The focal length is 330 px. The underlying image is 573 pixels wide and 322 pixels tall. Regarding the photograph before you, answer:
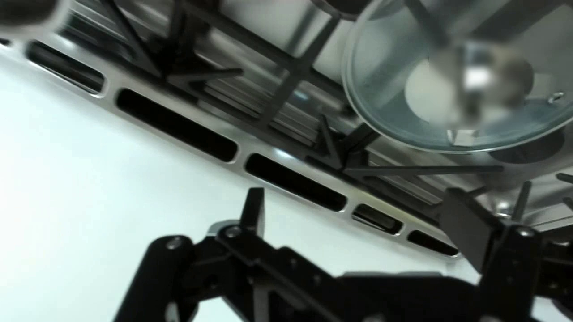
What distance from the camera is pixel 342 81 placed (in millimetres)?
288

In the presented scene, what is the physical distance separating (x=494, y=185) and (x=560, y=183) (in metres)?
0.06

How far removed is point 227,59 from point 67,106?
18.6 centimetres

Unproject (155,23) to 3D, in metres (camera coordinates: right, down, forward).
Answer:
(-0.131, -0.137, 0.322)

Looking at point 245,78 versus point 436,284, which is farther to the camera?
point 245,78

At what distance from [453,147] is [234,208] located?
0.852 feet

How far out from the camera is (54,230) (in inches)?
14.54

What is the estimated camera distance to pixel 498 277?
0.09 m

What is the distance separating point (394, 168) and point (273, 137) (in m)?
0.14

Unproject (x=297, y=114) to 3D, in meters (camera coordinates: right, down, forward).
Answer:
(0.010, -0.056, 0.381)

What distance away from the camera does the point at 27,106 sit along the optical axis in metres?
0.35

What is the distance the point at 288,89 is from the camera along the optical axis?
30.7cm

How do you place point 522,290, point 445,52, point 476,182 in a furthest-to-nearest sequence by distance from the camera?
point 476,182, point 445,52, point 522,290

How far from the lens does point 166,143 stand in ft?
1.26

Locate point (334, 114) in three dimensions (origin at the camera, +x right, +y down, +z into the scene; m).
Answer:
(0.052, -0.055, 0.375)

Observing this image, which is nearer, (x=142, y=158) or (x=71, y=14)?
(x=71, y=14)

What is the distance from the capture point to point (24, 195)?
360 mm

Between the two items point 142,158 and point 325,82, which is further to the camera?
point 142,158

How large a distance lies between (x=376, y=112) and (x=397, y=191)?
0.474 ft

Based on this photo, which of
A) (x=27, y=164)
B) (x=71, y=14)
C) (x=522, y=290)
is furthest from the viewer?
(x=27, y=164)

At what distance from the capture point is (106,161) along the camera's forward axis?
37.6cm

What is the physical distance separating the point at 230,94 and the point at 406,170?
0.22m

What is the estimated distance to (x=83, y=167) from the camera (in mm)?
371
